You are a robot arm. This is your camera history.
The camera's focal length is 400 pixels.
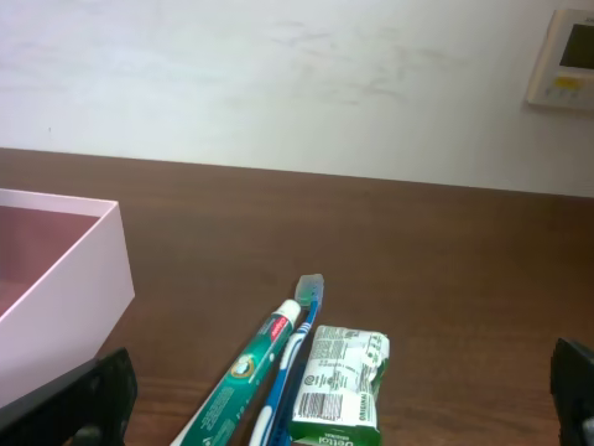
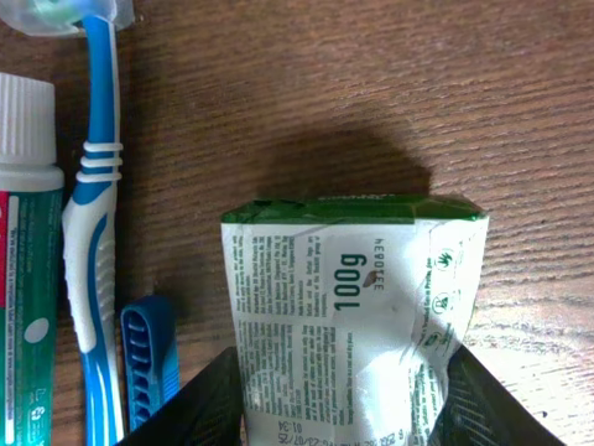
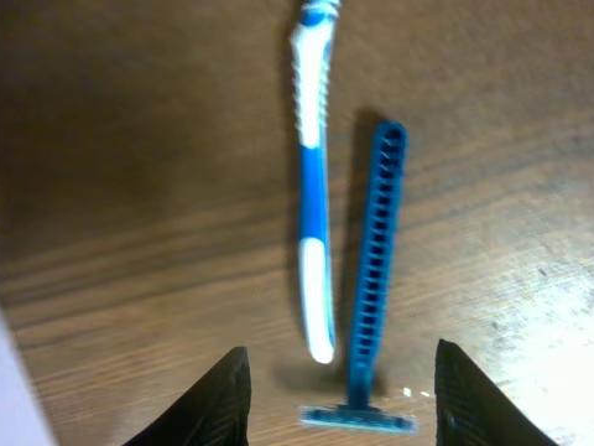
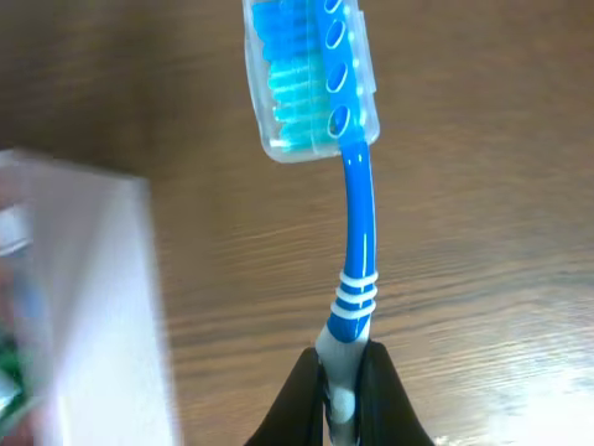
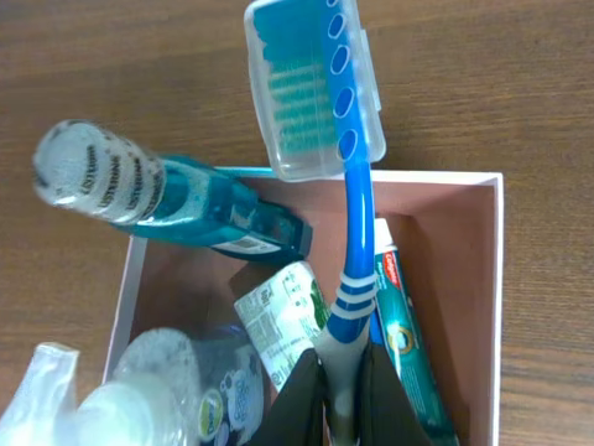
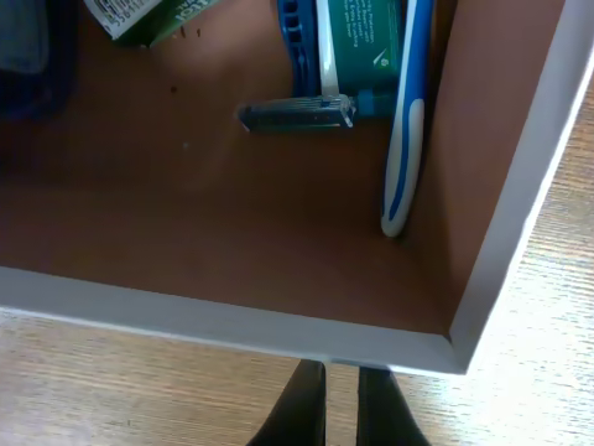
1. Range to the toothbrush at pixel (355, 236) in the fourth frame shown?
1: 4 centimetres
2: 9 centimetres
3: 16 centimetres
2
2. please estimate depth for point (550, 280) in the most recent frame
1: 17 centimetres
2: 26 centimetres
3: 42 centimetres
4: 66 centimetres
1
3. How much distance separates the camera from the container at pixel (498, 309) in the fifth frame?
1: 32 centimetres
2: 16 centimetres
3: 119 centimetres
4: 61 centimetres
2
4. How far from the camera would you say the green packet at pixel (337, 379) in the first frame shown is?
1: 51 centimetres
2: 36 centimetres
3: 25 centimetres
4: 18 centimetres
3
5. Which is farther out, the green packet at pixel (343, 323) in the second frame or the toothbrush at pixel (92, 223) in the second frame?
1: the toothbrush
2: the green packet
1
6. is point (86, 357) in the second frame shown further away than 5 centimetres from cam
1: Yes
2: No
1
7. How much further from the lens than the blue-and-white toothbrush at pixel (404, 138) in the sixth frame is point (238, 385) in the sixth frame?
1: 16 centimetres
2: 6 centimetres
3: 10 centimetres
2
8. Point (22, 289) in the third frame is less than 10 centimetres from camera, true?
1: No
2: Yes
1
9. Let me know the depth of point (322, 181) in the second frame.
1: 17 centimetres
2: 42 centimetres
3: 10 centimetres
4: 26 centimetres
3
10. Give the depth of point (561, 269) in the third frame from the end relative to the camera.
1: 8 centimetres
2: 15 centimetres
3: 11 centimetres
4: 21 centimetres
4
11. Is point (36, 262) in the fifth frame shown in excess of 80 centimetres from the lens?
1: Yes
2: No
2
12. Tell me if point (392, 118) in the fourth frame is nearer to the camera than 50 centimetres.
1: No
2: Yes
2
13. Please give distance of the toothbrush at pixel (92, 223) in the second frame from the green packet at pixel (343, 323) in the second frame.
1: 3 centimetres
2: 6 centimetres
2
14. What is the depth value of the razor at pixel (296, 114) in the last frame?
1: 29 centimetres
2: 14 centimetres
2
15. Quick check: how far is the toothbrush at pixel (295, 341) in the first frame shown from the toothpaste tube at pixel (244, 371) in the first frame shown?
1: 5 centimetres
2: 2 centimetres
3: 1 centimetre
1
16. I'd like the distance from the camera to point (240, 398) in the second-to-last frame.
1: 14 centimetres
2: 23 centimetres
2
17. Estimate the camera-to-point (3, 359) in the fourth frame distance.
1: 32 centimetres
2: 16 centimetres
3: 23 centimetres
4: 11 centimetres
3
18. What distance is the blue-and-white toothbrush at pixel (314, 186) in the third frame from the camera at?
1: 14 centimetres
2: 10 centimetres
1
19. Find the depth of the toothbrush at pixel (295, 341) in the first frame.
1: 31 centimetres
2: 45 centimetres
1
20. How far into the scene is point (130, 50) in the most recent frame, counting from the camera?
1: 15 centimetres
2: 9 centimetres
1
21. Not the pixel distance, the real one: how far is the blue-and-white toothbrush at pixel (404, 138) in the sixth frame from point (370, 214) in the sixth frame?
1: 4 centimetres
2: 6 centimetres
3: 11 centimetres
1
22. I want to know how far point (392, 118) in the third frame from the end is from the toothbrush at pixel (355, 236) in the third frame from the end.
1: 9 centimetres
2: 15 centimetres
2
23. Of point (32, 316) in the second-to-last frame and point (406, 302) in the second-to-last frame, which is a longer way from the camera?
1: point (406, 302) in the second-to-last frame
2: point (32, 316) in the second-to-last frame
2
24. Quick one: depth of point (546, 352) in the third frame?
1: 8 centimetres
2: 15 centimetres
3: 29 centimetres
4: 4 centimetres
2
